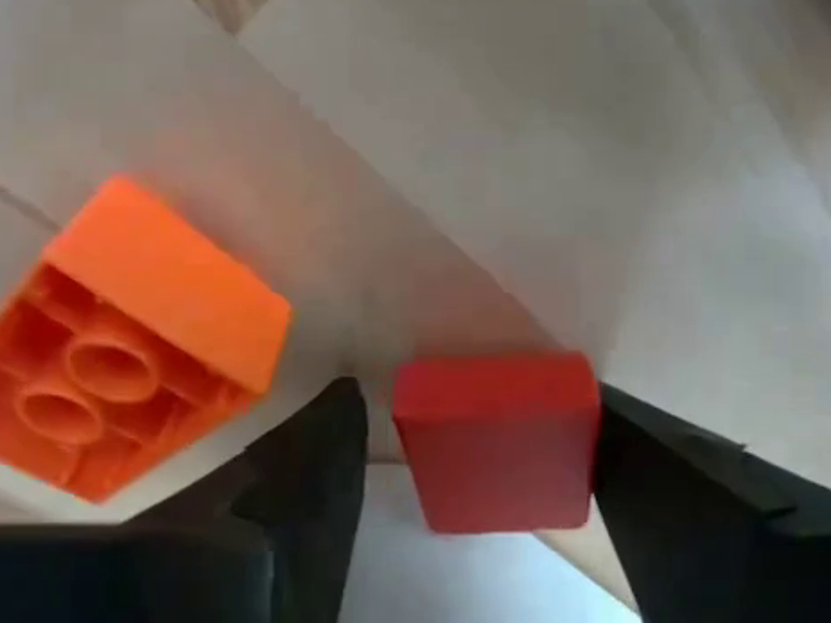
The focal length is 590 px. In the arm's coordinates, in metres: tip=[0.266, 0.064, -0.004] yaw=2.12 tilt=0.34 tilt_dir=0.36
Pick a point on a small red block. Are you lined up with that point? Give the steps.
Small red block: pixel (496, 438)
Where the gripper would land: (481, 404)
Gap right in the picture ≈ 0.002 m
Gap up in the picture ≈ 0.002 m
Picture right, in the arm's axes = (cos(yaw), sin(yaw)) = (cos(2.12), sin(2.12)) = (-0.522, 0.853)
Picture up, in the arm's axes = (-sin(yaw), cos(yaw)) = (-0.853, -0.522)
Move = gap right × picture right + gap up × picture up = 0.002 × (-0.522, 0.853) + 0.002 × (-0.853, -0.522) = (-0.003, 0.001) m
New position = tip + move = (0.266, 0.064) + (-0.003, 0.001) = (0.263, 0.065) m
Length of the move = √((-0.003)² + 0.001²) = 0.003 m
Lined up (within 0.02 m)? 0.003 < 0.02, so yes
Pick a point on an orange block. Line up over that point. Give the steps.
Orange block: pixel (101, 343)
Where the gripper would land: (481, 404)
Gap right in the picture ≈ -0.054 m
Gap up in the picture ≈ 0.029 m
Picture right, in the arm's axes = (cos(yaw), sin(yaw)) = (cos(2.12), sin(2.12)) = (-0.522, 0.853)
Picture up, in the arm's axes = (-sin(yaw), cos(yaw)) = (-0.853, -0.522)
Move = gap right × picture right + gap up × picture up = -0.054 × (-0.522, 0.853) + 0.029 × (-0.853, -0.522) = (0.003, -0.061) m
New position = tip + move = (0.266, 0.064) + (0.003, -0.061) = (0.269, 0.003) m
Length of the move = √(0.003² + (-0.061)²) = 0.061 m
Lined up before the move (within 0.02 m)? 0.061 ≥ 0.02, so no
